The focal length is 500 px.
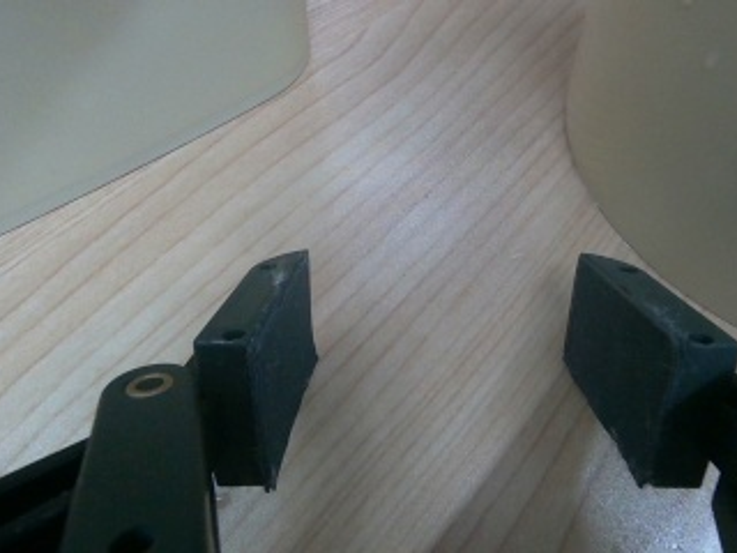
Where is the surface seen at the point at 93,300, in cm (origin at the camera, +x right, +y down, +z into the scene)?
(-6.8, 0.6, 12.6)

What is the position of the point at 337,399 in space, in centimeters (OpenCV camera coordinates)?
(-0.7, 2.7, 11.1)

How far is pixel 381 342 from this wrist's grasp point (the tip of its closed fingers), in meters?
0.016

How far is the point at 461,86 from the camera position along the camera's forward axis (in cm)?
15.4

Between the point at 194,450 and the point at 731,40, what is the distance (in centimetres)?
10.2

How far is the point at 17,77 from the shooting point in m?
0.111

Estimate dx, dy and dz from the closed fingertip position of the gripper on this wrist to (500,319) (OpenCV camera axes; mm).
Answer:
(16, 3, 5)

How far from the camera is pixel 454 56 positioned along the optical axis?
0.161 metres

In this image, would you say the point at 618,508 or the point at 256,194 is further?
the point at 256,194

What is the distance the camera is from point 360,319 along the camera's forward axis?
120mm

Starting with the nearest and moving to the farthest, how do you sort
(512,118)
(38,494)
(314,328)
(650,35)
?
(38,494), (650,35), (314,328), (512,118)

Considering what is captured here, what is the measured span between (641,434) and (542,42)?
13.6 cm

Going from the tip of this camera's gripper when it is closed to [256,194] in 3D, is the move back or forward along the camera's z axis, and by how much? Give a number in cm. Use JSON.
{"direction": "forward", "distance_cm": 2.6}

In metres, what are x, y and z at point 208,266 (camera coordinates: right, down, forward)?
(-0.041, -0.003, 0.129)

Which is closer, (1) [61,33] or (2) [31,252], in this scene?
(1) [61,33]

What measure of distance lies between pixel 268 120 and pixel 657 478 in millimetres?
132

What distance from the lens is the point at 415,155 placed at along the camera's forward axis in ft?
0.468

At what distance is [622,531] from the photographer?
96 mm

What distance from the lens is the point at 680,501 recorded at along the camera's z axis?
0.083 meters

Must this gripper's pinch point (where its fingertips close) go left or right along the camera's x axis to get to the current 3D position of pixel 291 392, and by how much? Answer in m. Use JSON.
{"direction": "left", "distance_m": 0.029}

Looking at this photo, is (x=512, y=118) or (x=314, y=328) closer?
(x=314, y=328)

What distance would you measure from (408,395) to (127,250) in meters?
0.082

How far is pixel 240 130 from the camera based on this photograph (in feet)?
0.492

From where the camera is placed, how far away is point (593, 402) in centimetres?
9.3

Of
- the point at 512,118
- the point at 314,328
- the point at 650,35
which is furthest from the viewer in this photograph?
the point at 512,118

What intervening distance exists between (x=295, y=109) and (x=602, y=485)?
0.421ft

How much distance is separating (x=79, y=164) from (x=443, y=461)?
116mm
